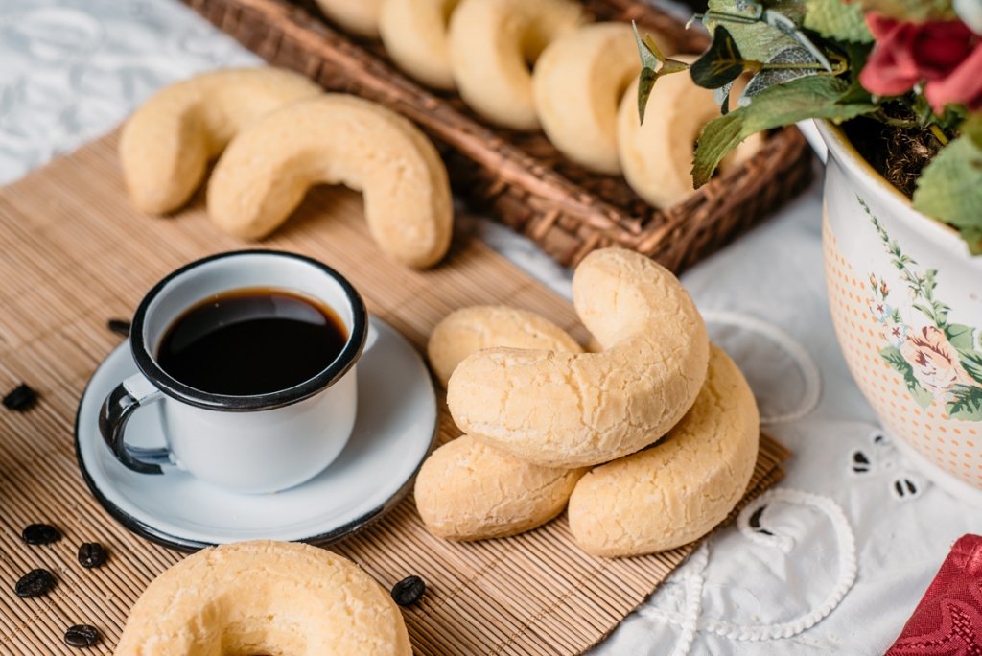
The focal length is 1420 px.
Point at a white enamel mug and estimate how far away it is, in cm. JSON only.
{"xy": [241, 421], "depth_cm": 46.8}
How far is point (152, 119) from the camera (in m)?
0.608
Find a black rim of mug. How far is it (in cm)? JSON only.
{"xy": [259, 399], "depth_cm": 45.7}
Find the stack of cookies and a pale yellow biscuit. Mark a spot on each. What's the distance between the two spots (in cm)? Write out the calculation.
Stack of cookies: at (589, 416), depth ≈ 45.5 cm
Pale yellow biscuit: at (592, 382), depth ≈ 45.8 cm
Difference across the image ≈ 1.1 cm
Depth difference = 45.8 - 45.5 = 0.3 cm
Straight-line distance = sqrt(difference across the image^2 + depth difference^2) = sqrt(1.1^2 + 0.3^2) = 1.1 cm
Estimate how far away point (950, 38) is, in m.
0.365
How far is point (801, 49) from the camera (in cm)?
43.7
